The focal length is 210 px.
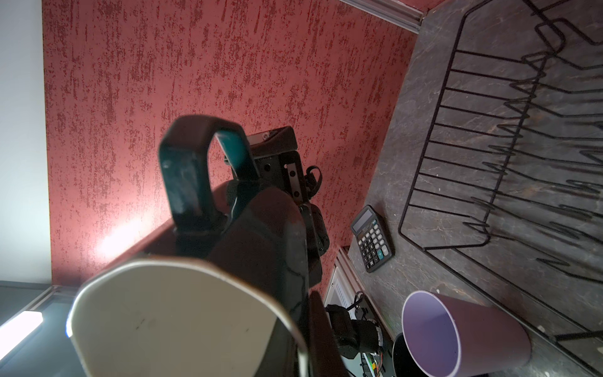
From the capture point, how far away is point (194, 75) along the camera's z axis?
1.934 feet

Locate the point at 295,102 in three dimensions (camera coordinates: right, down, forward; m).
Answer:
(-0.007, -0.234, 0.652)

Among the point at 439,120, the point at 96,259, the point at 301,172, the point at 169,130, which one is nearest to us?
the point at 169,130

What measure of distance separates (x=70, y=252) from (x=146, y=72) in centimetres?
58.3

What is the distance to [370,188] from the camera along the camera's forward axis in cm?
68.7

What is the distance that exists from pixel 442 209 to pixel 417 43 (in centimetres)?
44.7

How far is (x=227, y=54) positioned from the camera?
58.8 centimetres

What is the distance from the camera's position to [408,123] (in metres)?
0.56

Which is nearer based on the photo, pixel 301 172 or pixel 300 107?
pixel 301 172

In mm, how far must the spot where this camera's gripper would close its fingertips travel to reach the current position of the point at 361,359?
575

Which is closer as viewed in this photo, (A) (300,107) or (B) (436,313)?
(B) (436,313)

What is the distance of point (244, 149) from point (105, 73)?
2.297 feet

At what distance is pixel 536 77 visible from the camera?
0.30 metres

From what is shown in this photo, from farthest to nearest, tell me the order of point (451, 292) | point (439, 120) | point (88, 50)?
point (88, 50), point (439, 120), point (451, 292)

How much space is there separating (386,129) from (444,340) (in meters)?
0.58

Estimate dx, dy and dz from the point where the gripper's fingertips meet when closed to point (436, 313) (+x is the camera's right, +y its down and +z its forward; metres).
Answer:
(0.201, 0.124, 0.211)

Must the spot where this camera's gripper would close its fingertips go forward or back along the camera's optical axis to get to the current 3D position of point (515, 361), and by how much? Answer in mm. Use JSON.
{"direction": "forward", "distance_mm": 161}

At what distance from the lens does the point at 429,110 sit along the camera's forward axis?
19.60 inches

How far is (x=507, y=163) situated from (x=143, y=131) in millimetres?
823

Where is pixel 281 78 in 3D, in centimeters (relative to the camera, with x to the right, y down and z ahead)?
(-4.8, -29.4, 62.6)

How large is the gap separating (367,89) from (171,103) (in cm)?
59.1

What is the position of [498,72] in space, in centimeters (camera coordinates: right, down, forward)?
(34.4, -17.9, 36.0)

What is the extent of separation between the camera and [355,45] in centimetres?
63.4

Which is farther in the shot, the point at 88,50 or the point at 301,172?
the point at 88,50

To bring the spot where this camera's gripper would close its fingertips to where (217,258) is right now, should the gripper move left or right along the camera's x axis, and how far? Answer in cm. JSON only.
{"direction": "left", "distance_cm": 2.5}

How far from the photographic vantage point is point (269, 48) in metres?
0.60

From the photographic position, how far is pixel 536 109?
0.30 meters
